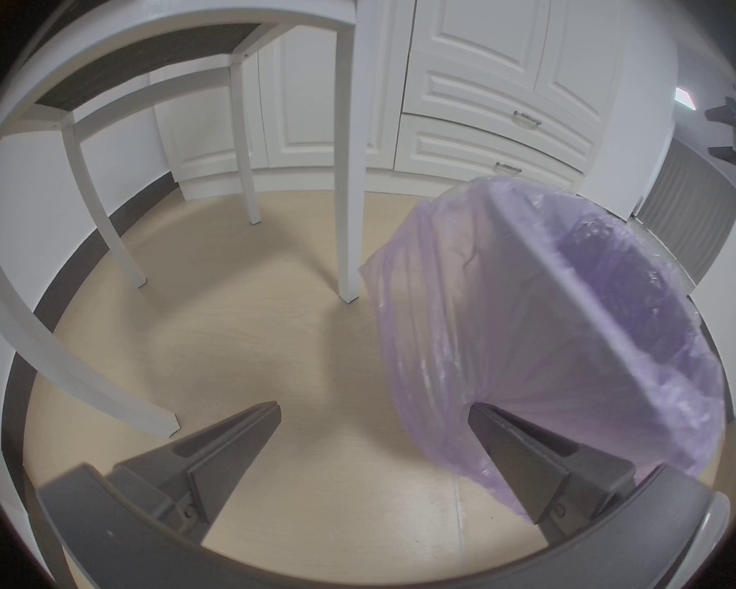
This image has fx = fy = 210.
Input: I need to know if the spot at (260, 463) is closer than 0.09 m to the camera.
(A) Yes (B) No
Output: (B)
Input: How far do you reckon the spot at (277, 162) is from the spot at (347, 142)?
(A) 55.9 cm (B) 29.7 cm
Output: (A)
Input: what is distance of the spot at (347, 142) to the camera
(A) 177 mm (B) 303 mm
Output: (A)
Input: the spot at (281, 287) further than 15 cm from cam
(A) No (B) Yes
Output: (B)
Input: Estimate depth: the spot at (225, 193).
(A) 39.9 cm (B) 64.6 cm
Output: (B)
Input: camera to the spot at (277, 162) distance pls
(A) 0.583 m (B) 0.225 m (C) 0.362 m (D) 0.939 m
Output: (A)
